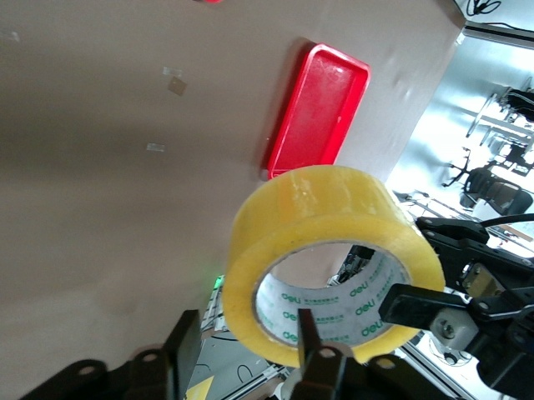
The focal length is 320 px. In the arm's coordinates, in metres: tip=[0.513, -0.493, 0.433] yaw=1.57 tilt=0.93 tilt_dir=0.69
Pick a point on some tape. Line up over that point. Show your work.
Tape: pixel (314, 207)
Spot straight below the gripper: (35, 78)
Offset right in the picture ≈ 0.070 m
Offset up in the picture ≈ 0.021 m (measured in the arm's xy plane; from this camera angle, the point appears below the landing spot)
Picture right, in the arm's axes = (cos(yaw), sin(yaw)) = (cos(1.57), sin(1.57)) = (0.001, 1.000)
Picture up, in the arm's axes = (-sin(yaw), cos(yaw)) = (-1.000, 0.001)
Move = offset right × picture right + offset up × picture up = 0.070 × (0.001, 1.000) + 0.021 × (-1.000, 0.001) = (-0.021, 0.070) m
New position = tip + move = (0.513, -0.493) + (-0.021, 0.070) = (0.492, -0.423) m
Distance to move = √((-0.021)² + 0.070²) = 0.073 m
Lined up already (within 0.02 m)? 0.073 ≥ 0.02, so no
